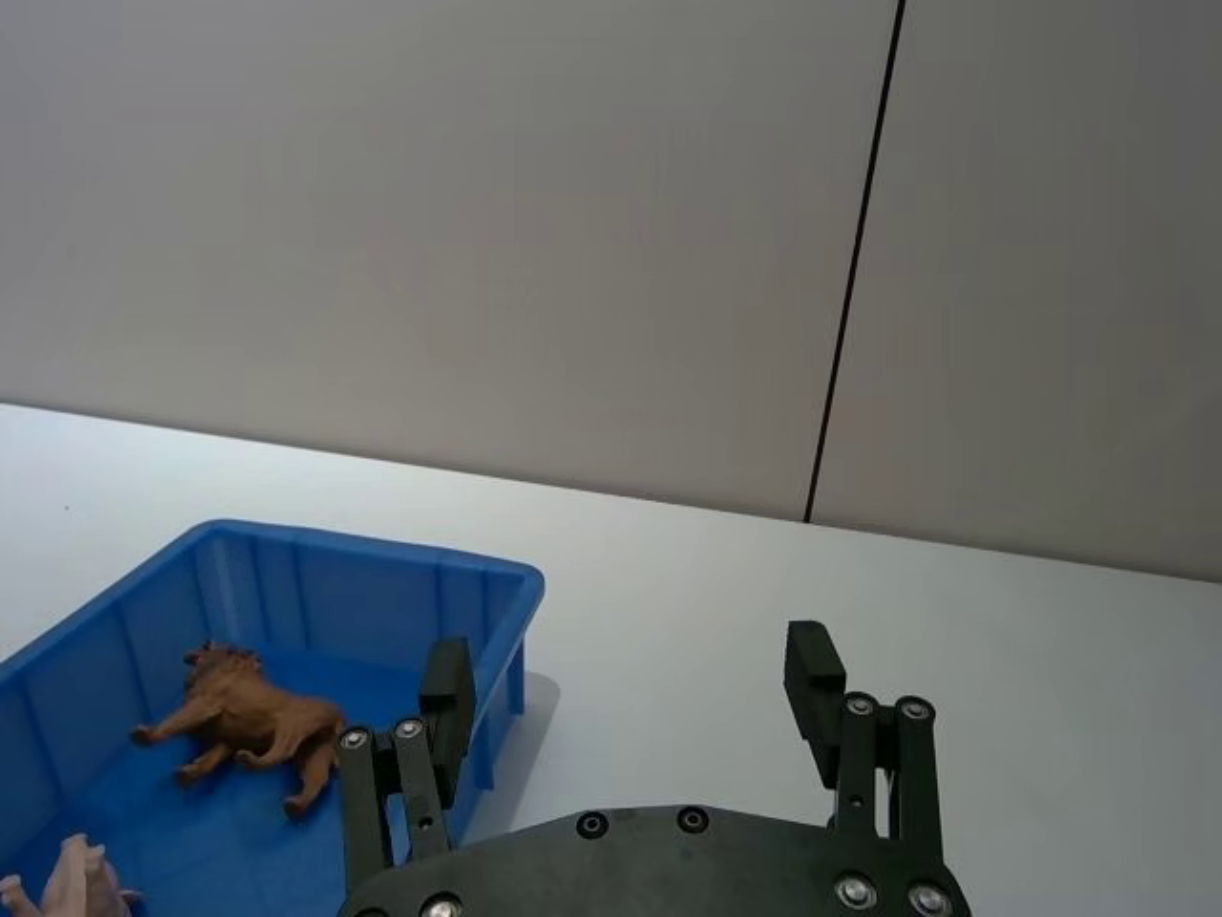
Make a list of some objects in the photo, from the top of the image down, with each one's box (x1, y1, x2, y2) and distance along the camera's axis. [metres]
- blue plastic bin: [0, 522, 544, 917]; 0.375 m
- brown lion figurine: [130, 640, 344, 818]; 0.319 m

